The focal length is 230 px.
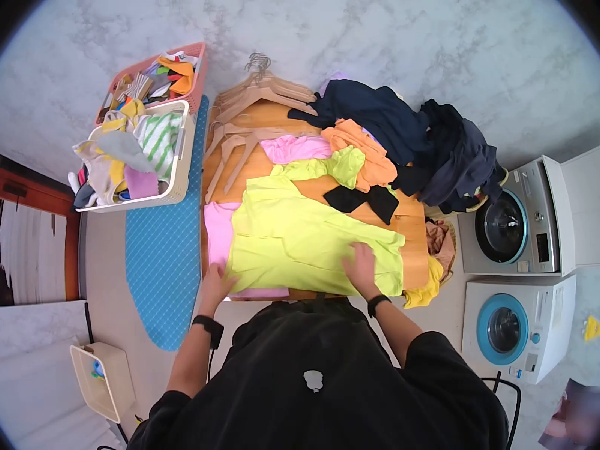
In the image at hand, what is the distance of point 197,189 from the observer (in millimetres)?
658

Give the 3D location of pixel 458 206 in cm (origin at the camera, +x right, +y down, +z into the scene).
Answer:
(58.3, -8.0, 70.6)

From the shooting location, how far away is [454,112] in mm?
704

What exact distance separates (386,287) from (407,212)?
273 millimetres

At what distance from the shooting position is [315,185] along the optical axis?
73.4 centimetres

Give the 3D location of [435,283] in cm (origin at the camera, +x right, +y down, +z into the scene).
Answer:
(63.6, 26.5, 92.6)

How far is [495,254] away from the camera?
3.765 ft

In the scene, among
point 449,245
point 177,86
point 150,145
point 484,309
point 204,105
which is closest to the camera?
point 150,145

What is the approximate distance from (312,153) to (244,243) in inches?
13.98

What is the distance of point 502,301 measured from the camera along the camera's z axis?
1041 mm

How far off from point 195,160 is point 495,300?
6.264 feet

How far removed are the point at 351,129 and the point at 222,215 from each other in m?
0.476

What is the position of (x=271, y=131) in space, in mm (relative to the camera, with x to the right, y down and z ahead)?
(-97, -328, 759)

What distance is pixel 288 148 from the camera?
0.712 metres

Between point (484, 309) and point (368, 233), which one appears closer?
point (368, 233)

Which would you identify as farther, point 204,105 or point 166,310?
point 204,105

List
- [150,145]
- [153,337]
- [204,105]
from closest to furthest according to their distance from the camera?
[150,145], [153,337], [204,105]

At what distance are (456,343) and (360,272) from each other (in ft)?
5.732

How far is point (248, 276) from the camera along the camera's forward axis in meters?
0.650

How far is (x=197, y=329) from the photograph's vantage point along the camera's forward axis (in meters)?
0.422

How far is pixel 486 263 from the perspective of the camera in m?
1.230

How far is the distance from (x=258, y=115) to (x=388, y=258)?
2.253 feet
